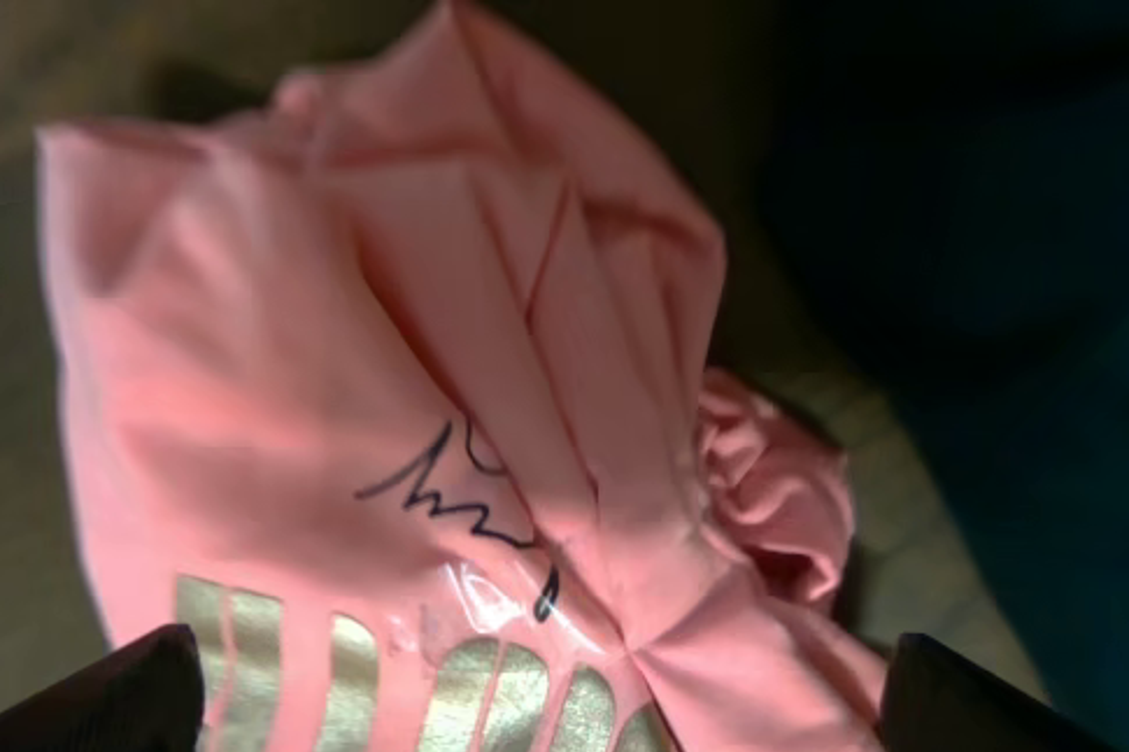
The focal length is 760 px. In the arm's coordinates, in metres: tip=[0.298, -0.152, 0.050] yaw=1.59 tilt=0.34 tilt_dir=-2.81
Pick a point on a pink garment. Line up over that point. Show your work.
Pink garment: at (427, 473)
Spot straight below the gripper: (559, 619)
Gap right in the image ≈ -0.020 m
Gap up in the image ≈ 0.023 m
Image right, in the arm's axes = (cos(yaw), sin(yaw)) = (cos(1.59), sin(1.59)) = (-0.019, 1.000)
Image up, in the arm's axes = (-sin(yaw), cos(yaw)) = (-1.000, -0.019)
Move = gap right × image right + gap up × image up = -0.020 × (-0.019, 1.000) + 0.023 × (-1.000, -0.019) = (-0.023, -0.020) m
Target = tip + move = (0.298, -0.152) + (-0.023, -0.020) = (0.275, -0.172) m
Distance to move = √((-0.023)² + (-0.020)²) = 0.030 m
Lined up to begin with (within 0.02 m)? 0.030 ≥ 0.02, so no
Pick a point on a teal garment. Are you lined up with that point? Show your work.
Teal garment: at (1027, 185)
Spot straight below the gripper: (559, 619)
Gap right in the image ≈ 0.075 m
Gap up in the image ≈ 0.071 m
Image right, in the arm's axes = (cos(yaw), sin(yaw)) = (cos(1.59), sin(1.59)) = (-0.019, 1.000)
Image up, in the arm's axes = (-sin(yaw), cos(yaw)) = (-1.000, -0.019)
Move = gap right × image right + gap up × image up = 0.075 × (-0.019, 1.000) + 0.071 × (-1.000, -0.019) = (-0.072, 0.074) m
Target = tip + move = (0.298, -0.152) + (-0.072, 0.074) = (0.226, -0.078) m
Distance to move = √((-0.072)² + 0.074²) = 0.103 m
Lined up (within 0.02 m)? 0.103 ≥ 0.02, so no
